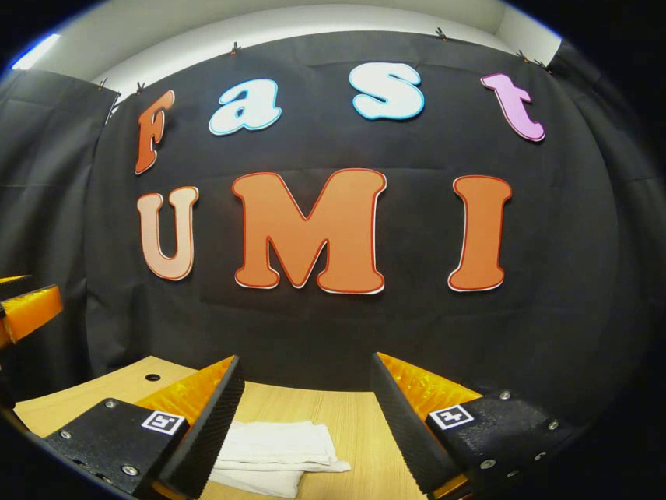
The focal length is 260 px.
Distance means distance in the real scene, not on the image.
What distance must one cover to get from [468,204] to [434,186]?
0.283ft

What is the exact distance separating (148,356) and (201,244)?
609mm

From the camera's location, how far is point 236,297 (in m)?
0.578

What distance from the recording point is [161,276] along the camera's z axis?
626mm

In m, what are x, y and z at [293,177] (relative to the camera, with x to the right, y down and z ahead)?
(-0.078, -0.173, 0.517)

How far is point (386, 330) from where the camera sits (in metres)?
0.530

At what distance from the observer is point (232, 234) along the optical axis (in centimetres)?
56.0

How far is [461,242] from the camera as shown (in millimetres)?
491

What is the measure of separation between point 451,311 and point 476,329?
0.294 ft

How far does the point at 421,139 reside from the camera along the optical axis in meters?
0.472

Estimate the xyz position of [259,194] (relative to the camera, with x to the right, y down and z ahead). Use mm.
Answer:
(-155, -140, 529)

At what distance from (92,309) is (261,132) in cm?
90.2

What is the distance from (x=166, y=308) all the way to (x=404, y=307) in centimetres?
66.3

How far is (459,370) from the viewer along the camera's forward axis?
50.9cm

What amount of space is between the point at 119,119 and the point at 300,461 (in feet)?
4.518

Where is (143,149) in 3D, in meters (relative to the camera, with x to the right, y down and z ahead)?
(-0.615, -0.409, 0.631)

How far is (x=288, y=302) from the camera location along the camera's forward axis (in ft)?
1.826

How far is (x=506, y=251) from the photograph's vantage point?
48.3 cm
